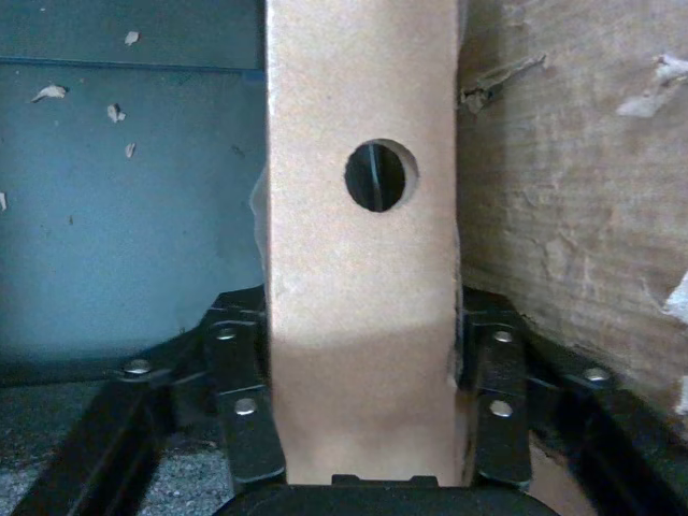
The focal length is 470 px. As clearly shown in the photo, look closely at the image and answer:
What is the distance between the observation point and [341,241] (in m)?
0.118

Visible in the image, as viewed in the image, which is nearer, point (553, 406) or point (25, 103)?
point (553, 406)

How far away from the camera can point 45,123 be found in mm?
247

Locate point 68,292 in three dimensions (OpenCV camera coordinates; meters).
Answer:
(-0.160, 0.020, 0.266)

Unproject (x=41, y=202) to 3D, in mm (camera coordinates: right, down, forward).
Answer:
(-168, -31, 255)

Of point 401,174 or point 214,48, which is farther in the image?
point 214,48

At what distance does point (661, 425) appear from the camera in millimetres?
89

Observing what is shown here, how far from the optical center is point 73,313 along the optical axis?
10.58 inches

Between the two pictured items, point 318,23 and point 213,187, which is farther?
point 213,187

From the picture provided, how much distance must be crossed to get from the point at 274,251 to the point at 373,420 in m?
0.051

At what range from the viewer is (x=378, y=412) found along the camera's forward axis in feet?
0.403

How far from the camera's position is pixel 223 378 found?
0.099 m

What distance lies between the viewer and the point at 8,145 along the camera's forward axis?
24.6 cm

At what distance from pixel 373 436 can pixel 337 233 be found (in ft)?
0.178

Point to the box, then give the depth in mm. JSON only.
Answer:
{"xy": [359, 270], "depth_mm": 119}

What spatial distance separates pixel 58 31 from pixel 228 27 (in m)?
0.082

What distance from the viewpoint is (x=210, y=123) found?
0.871 feet

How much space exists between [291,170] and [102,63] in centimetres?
18.3
